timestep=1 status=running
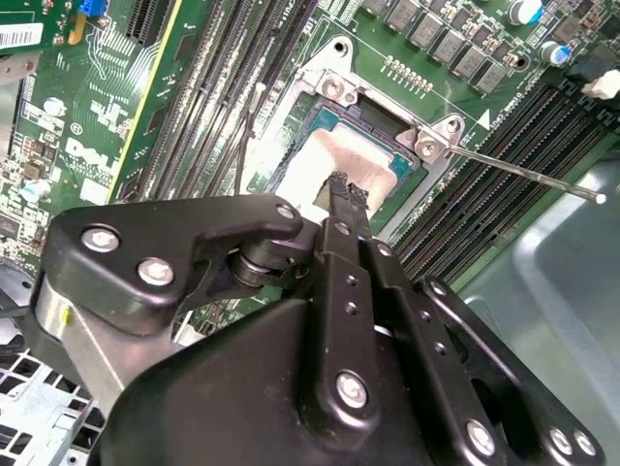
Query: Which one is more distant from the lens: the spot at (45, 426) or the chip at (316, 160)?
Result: The spot at (45, 426)
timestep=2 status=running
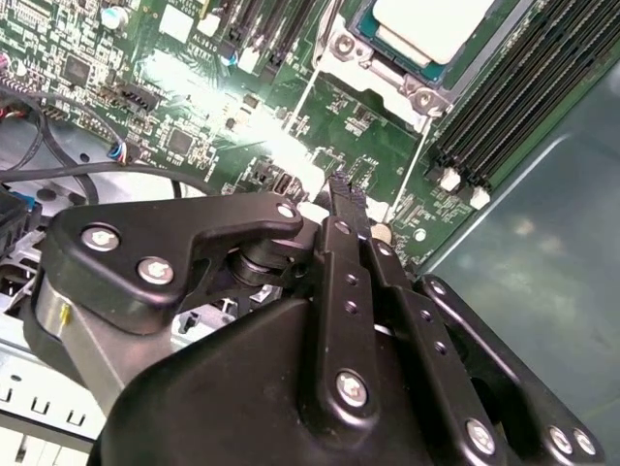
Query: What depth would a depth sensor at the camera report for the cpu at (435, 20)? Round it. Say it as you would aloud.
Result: Seventeen centimetres
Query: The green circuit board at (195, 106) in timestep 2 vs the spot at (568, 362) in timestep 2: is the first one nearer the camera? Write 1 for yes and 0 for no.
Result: 1
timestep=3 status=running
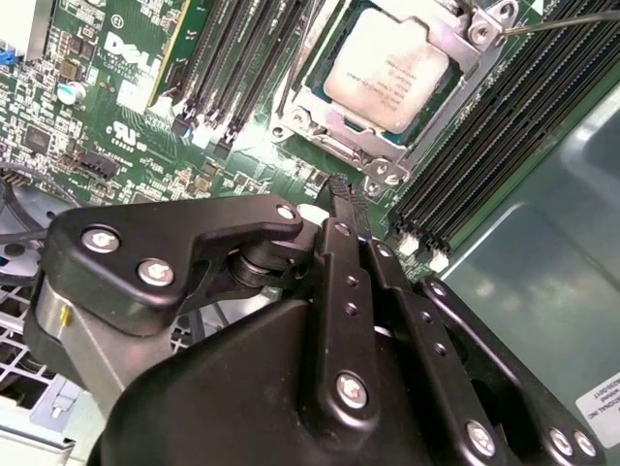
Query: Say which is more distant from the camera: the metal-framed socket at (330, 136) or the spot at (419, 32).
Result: The metal-framed socket at (330, 136)
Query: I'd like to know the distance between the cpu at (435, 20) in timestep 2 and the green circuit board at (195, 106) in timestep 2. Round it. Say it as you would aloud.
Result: Twelve centimetres
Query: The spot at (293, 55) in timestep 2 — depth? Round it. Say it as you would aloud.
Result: Eighteen centimetres
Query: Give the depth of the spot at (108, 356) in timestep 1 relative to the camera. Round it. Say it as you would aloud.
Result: Six centimetres
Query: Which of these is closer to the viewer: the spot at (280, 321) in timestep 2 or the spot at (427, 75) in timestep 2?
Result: The spot at (280, 321) in timestep 2
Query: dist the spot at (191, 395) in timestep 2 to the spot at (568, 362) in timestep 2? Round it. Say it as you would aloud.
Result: Thirty-one centimetres
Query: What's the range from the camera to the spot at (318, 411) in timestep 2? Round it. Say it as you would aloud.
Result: Six centimetres
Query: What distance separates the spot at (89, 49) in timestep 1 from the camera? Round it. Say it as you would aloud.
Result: Fifteen centimetres
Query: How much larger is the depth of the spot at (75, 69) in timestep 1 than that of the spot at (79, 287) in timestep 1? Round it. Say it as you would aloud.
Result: Nine centimetres
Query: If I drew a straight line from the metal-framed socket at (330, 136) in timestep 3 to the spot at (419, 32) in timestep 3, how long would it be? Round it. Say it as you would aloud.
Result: Six centimetres
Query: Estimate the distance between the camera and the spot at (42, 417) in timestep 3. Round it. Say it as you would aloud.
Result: Eighteen centimetres
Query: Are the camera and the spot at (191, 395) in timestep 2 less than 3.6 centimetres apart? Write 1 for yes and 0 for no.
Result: 0
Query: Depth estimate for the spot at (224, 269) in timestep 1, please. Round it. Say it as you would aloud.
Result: Eleven centimetres
